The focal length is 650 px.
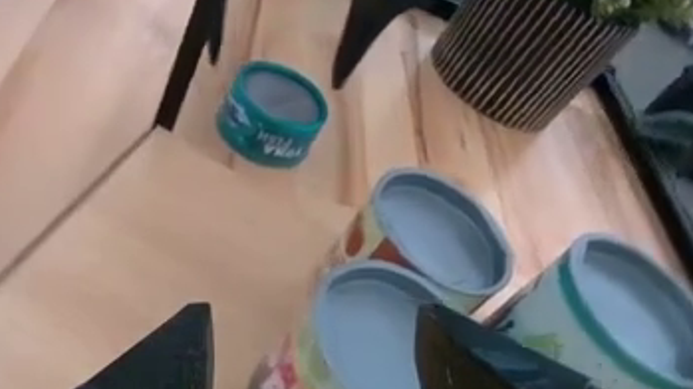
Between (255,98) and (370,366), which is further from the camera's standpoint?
(255,98)

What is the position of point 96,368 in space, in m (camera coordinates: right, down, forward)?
(-0.085, 0.059, 0.209)

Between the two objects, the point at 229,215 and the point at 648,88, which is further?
the point at 648,88

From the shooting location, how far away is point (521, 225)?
0.486 meters

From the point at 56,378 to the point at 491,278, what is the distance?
0.164m

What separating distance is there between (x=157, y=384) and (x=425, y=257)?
18.6 cm

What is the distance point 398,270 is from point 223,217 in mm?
99

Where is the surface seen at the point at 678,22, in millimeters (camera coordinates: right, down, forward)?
(247, -129, 525)

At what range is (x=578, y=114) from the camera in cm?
67.3

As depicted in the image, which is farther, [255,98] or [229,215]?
[255,98]

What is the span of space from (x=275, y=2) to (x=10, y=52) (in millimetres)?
242

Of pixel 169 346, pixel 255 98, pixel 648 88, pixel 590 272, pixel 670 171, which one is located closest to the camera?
pixel 169 346

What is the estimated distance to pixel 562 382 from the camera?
7.9cm

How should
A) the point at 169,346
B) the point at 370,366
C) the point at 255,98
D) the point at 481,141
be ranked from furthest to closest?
the point at 481,141, the point at 255,98, the point at 370,366, the point at 169,346

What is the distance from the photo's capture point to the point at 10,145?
0.307 m

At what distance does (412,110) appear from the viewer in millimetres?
527

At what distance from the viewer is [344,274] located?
21.4cm

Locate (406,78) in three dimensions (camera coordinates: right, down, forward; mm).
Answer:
(47, -97, 556)

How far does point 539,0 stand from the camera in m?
0.512

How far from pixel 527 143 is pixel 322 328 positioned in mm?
423

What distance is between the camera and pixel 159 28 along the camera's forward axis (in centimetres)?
43.9

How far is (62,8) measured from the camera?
402 millimetres

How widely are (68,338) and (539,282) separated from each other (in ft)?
0.561
